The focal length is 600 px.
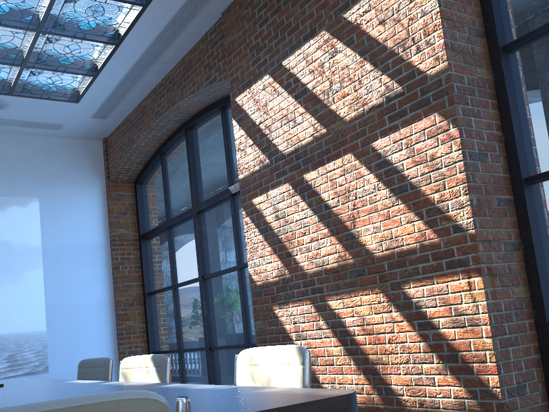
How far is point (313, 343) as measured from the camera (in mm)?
4492

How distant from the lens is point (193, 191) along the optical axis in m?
7.20

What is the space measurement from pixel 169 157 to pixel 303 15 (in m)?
3.73

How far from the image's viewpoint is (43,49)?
608 centimetres

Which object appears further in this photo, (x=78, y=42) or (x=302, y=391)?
(x=78, y=42)

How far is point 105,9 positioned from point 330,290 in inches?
130

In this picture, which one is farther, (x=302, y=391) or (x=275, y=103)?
(x=275, y=103)

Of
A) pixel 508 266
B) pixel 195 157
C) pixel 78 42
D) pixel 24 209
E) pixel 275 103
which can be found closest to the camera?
pixel 508 266

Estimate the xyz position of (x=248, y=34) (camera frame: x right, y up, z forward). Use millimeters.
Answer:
(-228, 1505, 5375)

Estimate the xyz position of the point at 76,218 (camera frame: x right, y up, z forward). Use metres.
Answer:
(-2.76, -0.17, 8.30)

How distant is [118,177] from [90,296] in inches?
68.0

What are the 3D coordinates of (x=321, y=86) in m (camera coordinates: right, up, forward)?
(0.35, 0.88, 4.49)

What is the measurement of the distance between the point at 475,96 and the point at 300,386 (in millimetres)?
2200

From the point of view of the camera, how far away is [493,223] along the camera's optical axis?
11.2 feet

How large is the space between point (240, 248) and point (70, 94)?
284 centimetres

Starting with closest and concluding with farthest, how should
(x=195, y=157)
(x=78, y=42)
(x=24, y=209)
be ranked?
(x=78, y=42), (x=195, y=157), (x=24, y=209)

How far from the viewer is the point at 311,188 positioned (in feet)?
15.0

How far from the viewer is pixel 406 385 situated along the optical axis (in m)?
3.70

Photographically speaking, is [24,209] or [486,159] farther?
[24,209]

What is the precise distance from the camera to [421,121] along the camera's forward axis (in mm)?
3674

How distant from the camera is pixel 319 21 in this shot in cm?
453

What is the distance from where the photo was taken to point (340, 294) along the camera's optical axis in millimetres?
4247

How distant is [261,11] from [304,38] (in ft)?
2.39
